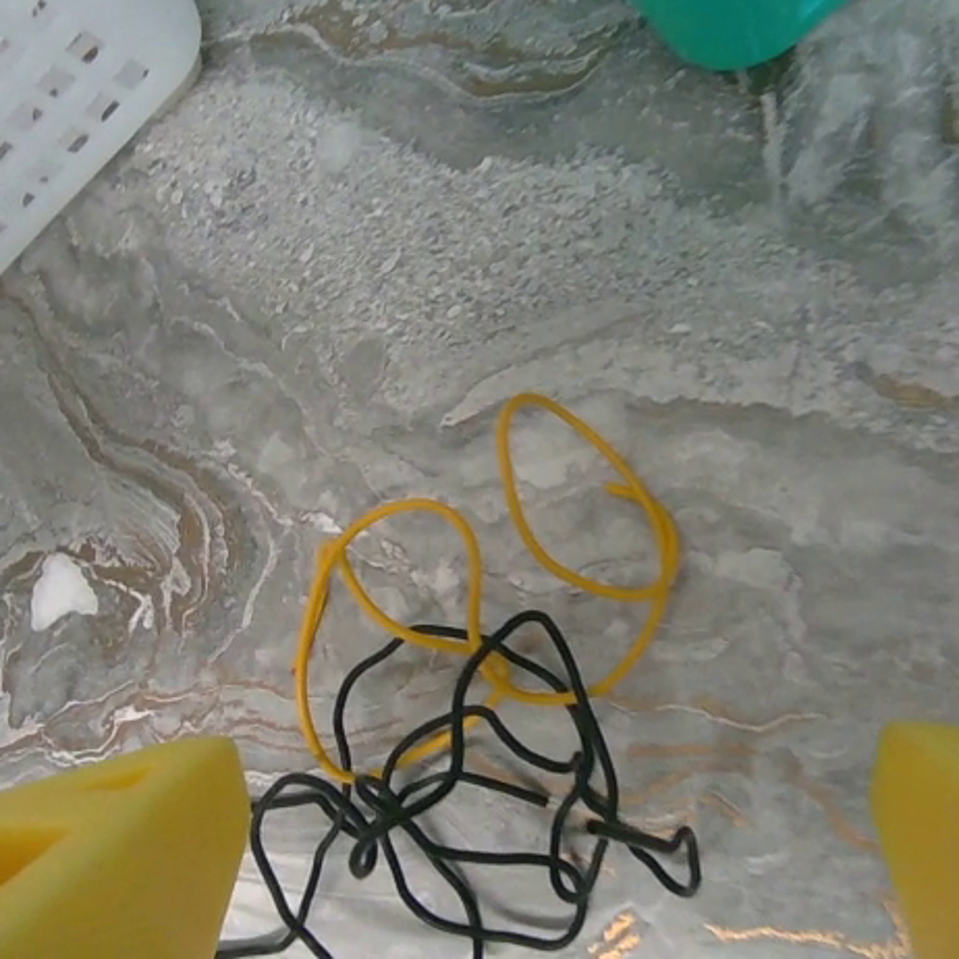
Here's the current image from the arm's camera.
### How far does the teal basket at pixel x=727, y=15 sit from the gripper fingertips?
0.12m

### what depth is the white basket at pixel x=36, y=65 at
0.17m

### Up or down, going by the wrist camera, to point the end effector at the white basket at pixel x=36, y=65?
Up

### left or right of the jaws: the white basket at pixel x=36, y=65
Left

